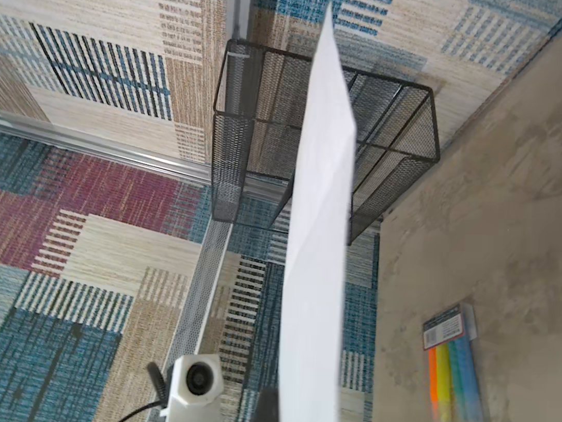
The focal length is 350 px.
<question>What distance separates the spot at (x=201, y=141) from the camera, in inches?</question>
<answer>30.2</answer>
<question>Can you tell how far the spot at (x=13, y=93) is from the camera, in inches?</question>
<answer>28.5</answer>
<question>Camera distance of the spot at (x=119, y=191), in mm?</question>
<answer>813</answer>
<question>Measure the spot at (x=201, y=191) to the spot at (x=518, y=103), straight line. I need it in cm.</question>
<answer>65.1</answer>
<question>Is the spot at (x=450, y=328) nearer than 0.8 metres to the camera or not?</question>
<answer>Yes</answer>
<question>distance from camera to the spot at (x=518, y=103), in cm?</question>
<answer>44.6</answer>
